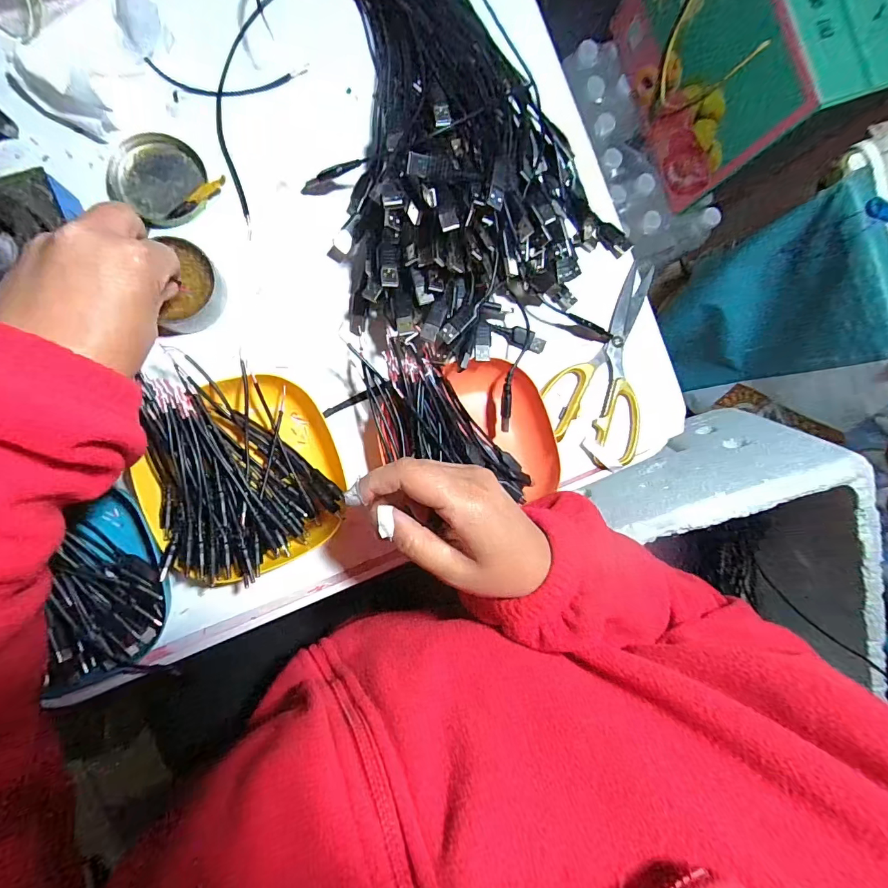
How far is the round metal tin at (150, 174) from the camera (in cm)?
33.7
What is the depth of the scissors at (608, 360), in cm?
38.3
